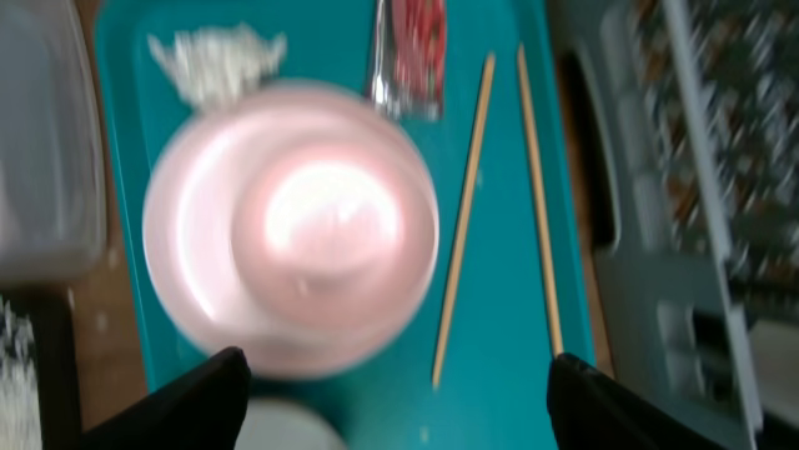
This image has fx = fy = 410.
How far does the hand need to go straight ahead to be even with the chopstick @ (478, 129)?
Estimated 22.8 centimetres.
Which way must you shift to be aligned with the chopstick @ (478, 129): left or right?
Right.
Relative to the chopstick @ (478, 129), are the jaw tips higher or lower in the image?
The jaw tips are lower in the image.
